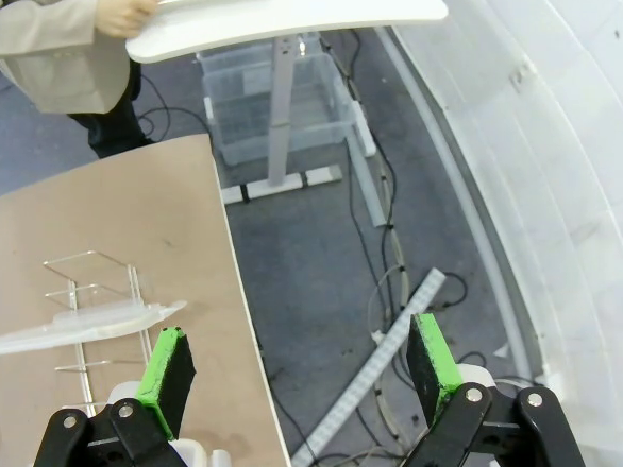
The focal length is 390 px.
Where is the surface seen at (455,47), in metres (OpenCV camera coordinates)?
(0.566, -0.738, 1.332)

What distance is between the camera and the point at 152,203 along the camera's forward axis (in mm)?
455

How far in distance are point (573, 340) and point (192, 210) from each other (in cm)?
127.1

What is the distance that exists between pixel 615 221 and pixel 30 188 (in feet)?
4.259

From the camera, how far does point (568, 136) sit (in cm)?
94.0

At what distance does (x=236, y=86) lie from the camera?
1485 millimetres

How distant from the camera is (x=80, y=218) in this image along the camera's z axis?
17.32 inches

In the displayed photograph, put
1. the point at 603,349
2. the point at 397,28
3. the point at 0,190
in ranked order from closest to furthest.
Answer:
the point at 603,349 → the point at 0,190 → the point at 397,28

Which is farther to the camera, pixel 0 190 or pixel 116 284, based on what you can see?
pixel 0 190

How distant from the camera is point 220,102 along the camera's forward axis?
4.791 ft

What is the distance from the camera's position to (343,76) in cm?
163.8

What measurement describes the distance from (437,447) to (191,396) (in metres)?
0.381

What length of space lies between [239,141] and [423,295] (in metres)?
0.882

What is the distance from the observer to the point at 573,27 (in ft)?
2.534

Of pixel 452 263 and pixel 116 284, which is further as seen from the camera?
pixel 452 263

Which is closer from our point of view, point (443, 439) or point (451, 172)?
point (443, 439)

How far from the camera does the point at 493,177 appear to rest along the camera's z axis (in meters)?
1.360

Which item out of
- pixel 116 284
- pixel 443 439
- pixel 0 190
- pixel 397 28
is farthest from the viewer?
pixel 397 28

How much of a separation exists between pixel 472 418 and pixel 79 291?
0.465 meters

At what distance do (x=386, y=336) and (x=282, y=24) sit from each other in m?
1.062

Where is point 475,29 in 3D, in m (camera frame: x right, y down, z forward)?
(0.591, -0.741, 1.173)

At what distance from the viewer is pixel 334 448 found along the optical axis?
1.174 m

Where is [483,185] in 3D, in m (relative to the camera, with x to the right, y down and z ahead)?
(0.689, -0.198, 1.446)
